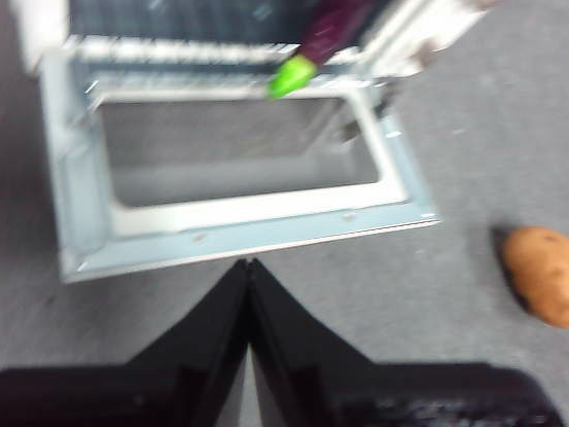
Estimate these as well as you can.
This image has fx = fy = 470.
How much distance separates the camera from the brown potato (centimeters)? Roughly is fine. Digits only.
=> 42
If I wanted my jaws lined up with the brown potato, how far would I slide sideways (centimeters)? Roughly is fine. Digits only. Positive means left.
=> -26
